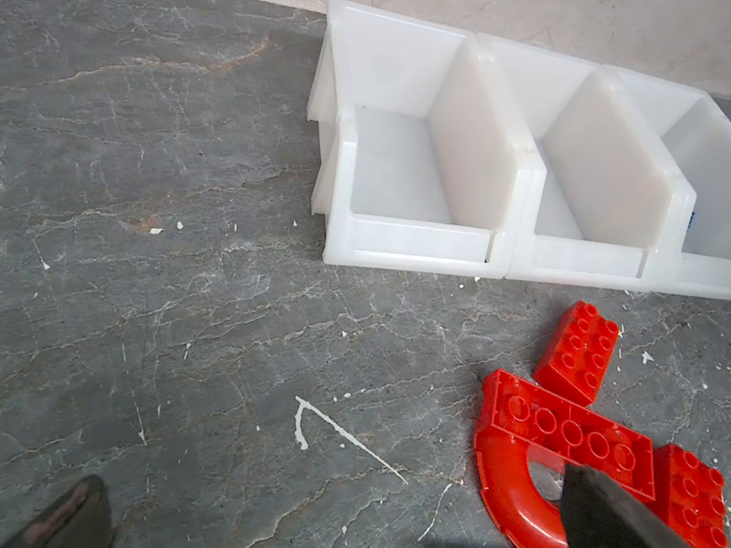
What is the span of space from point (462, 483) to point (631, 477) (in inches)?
3.90

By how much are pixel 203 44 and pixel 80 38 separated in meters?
0.09

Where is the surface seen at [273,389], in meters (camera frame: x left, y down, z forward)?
(0.050, 0.056, 0.248)

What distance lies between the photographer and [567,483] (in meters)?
0.10

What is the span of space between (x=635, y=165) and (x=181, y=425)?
0.34m

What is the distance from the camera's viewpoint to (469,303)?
0.32 metres

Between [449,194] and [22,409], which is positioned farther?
[449,194]

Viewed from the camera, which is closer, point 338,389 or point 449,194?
point 338,389

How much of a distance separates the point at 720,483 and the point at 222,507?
27.6 centimetres

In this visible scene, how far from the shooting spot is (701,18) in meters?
0.59

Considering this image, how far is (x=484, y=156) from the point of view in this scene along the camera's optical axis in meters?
0.31

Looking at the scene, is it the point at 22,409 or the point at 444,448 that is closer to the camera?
the point at 22,409

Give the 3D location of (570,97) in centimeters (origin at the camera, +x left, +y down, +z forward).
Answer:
(-17.8, -14.5, 40.7)

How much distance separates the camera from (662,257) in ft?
1.09

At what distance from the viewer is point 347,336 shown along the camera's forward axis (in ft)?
0.91

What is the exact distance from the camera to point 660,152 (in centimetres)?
34.1

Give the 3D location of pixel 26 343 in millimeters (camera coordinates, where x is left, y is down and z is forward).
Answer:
(166, 31, 220)

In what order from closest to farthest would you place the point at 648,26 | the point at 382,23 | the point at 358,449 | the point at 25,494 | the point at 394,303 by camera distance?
the point at 25,494 < the point at 358,449 < the point at 394,303 < the point at 382,23 < the point at 648,26

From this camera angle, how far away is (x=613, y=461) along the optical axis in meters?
0.27

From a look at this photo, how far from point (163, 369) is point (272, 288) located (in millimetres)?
74

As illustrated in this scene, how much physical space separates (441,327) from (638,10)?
0.51m

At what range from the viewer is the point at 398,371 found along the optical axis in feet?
0.91

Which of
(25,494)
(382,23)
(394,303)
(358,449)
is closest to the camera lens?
(25,494)
